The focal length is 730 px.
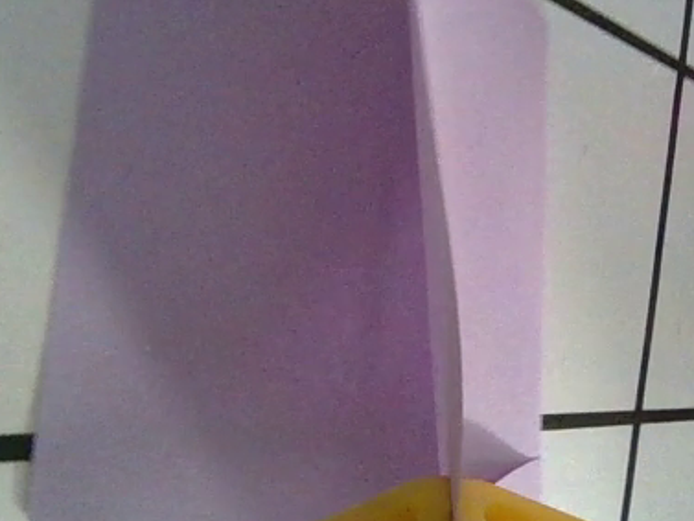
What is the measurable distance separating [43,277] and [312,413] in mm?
52

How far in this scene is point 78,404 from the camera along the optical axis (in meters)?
0.111

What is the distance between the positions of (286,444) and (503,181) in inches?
2.84

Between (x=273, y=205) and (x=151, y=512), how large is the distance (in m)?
0.053

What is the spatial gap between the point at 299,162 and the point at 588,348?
9.6cm

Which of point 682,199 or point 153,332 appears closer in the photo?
point 153,332

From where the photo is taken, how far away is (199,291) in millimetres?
120

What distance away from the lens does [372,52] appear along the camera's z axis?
0.446 ft

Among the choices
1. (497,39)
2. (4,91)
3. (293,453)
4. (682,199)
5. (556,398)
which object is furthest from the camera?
(682,199)

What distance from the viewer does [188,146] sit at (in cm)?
11.8

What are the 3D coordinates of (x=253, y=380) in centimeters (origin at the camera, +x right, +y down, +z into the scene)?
(-1.6, 2.0, 12.7)

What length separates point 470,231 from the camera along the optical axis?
0.500ft

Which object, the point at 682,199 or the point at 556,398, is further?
the point at 682,199

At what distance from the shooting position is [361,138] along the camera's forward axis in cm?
13.6

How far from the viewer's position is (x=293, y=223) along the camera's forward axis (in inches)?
5.09

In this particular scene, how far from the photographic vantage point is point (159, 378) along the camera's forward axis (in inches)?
4.64

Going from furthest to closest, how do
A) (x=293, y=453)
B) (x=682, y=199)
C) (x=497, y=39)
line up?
(x=682, y=199), (x=497, y=39), (x=293, y=453)

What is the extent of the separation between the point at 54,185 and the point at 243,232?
0.030 m

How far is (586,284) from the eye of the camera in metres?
0.179

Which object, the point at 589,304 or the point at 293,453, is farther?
the point at 589,304

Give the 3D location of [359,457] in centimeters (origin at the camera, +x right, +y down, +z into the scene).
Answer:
(0.3, 3.8, 14.2)

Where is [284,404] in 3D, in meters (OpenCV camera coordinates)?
(-0.011, 0.025, 0.131)

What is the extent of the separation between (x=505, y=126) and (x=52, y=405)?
0.103m
